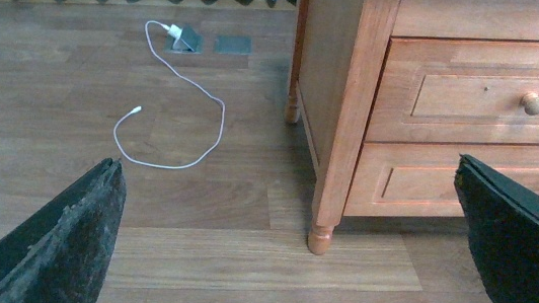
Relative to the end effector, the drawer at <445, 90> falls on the right.
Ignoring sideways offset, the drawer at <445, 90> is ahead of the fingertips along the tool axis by 0.33m.
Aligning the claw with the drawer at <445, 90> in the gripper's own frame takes 0.23m right and 0.16m down.
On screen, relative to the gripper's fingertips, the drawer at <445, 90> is higher.
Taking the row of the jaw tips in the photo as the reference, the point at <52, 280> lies below it.
